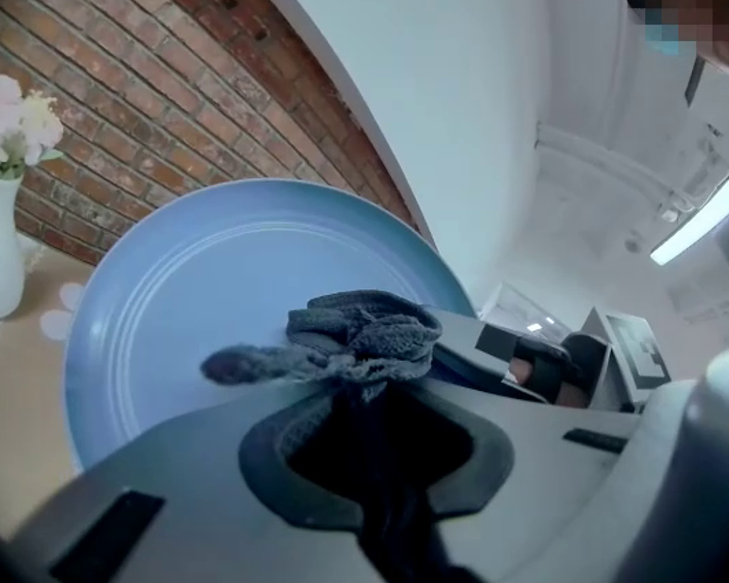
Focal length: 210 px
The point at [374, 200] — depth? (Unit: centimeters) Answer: In this image, the depth of the point at [374, 200] is roughly 86.7 centimeters.
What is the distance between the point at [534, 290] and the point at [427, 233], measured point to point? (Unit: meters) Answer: Between the point at [534, 290] and the point at [427, 233], the distance is 2.796 meters.
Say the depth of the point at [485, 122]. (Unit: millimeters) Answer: The estimated depth of the point at [485, 122] from the camera is 749 millimeters.
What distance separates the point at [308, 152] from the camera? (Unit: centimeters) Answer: The estimated depth of the point at [308, 152] from the camera is 56.8 centimeters.
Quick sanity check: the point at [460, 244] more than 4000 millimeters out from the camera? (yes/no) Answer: no
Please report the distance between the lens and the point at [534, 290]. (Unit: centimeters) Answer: The point at [534, 290] has a depth from the camera of 268.3 centimeters.
